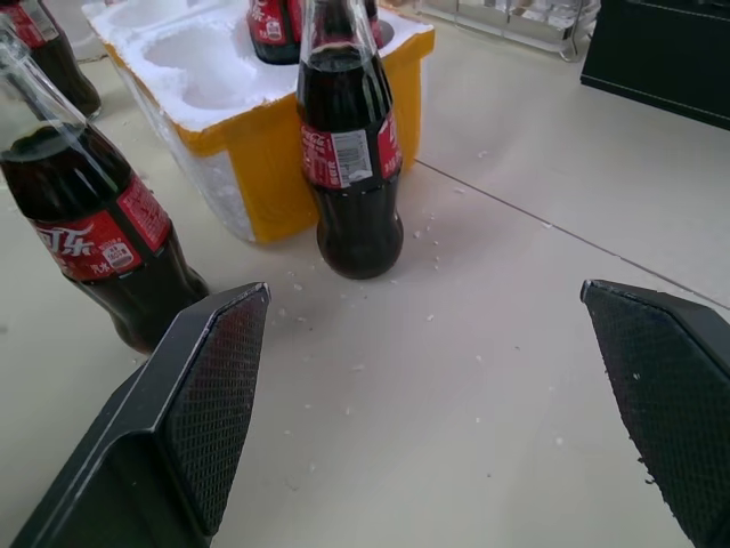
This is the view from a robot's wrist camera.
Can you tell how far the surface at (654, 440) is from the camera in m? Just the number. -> 0.075
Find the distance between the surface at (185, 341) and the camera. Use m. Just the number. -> 0.070
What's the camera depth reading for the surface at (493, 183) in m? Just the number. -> 0.356
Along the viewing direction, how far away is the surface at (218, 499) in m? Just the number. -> 0.069
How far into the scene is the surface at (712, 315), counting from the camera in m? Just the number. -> 0.073
